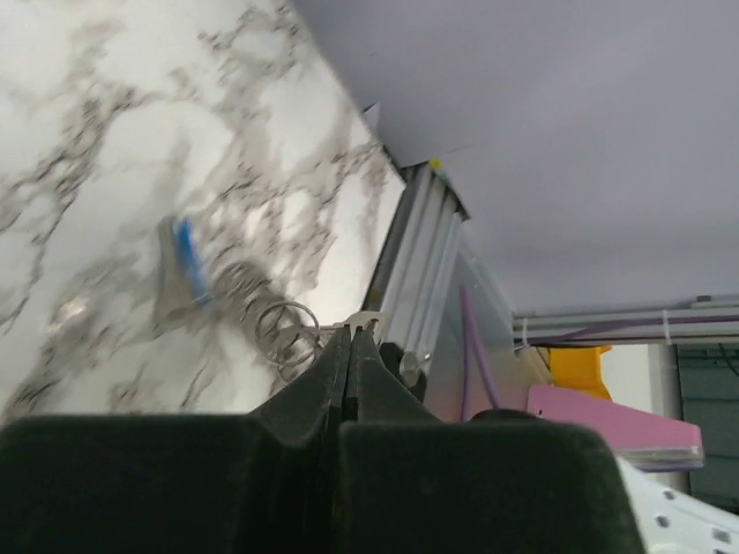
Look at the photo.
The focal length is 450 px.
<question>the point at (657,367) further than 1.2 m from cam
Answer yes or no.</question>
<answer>Yes</answer>
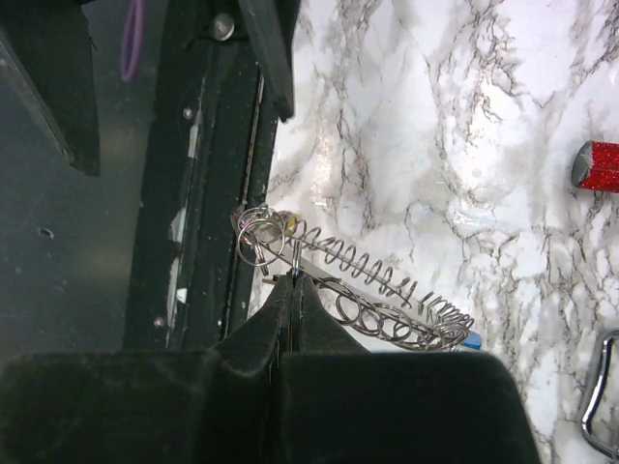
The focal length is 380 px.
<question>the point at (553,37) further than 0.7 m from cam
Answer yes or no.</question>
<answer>No</answer>
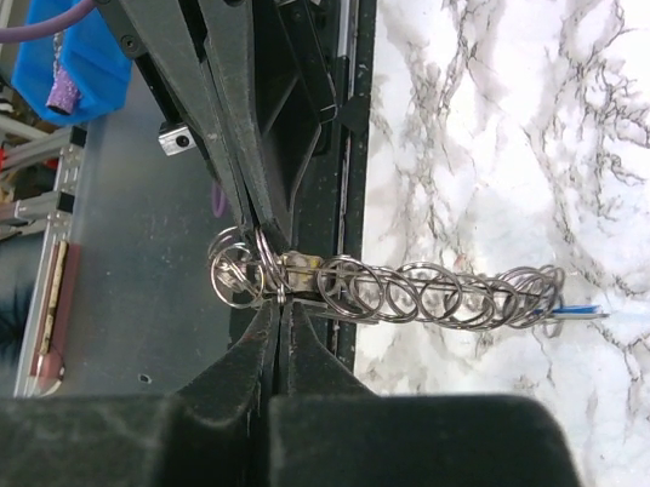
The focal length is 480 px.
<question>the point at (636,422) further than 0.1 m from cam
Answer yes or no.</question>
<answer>Yes</answer>
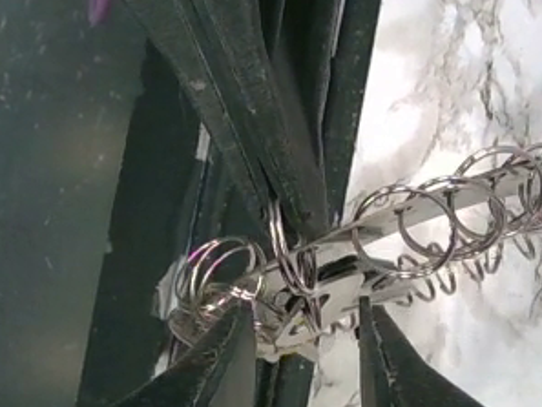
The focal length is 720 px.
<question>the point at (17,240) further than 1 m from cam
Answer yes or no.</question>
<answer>No</answer>
